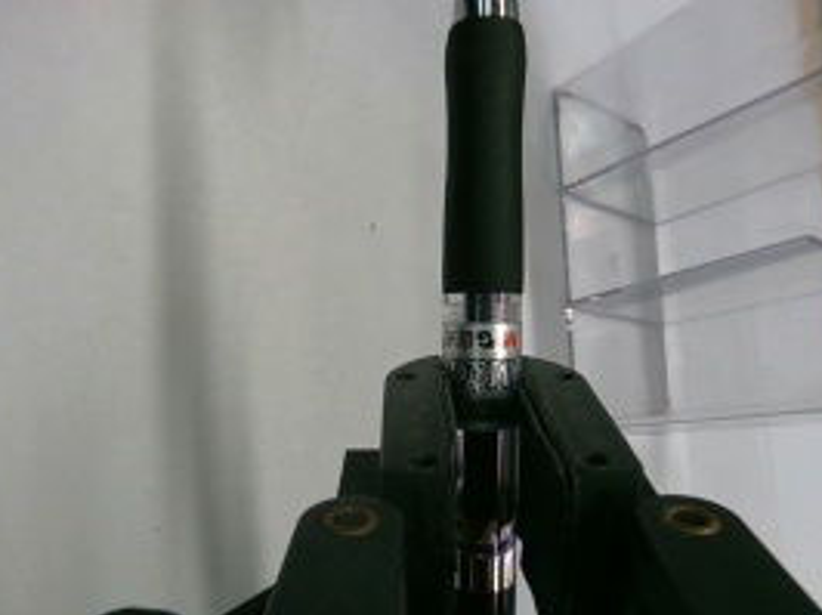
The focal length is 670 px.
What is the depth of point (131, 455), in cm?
14.0
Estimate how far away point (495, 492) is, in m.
0.10
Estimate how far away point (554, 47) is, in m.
0.25
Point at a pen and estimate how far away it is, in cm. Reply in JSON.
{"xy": [486, 202], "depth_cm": 9.7}
